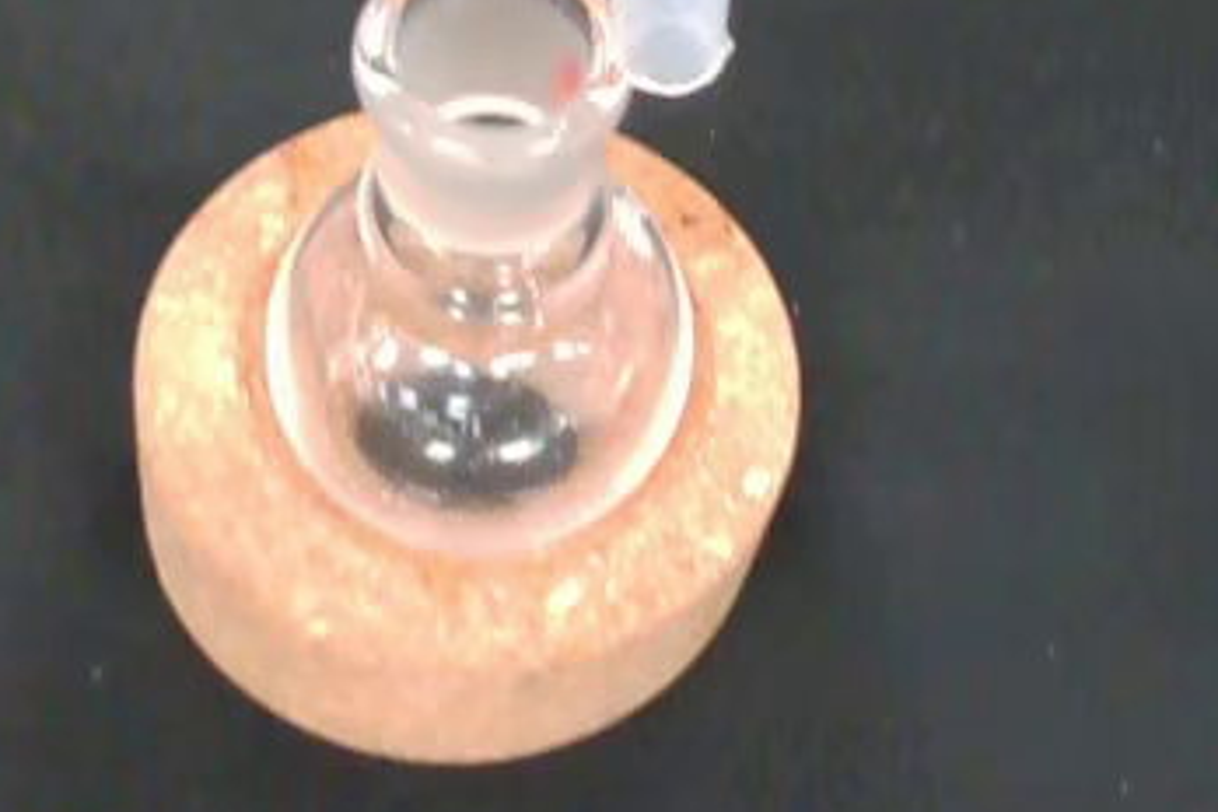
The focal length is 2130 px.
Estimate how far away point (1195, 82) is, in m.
0.349
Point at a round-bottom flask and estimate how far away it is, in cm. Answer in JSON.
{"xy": [484, 334], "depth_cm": 23.1}
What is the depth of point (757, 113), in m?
0.325
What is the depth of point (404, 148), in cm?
20.6
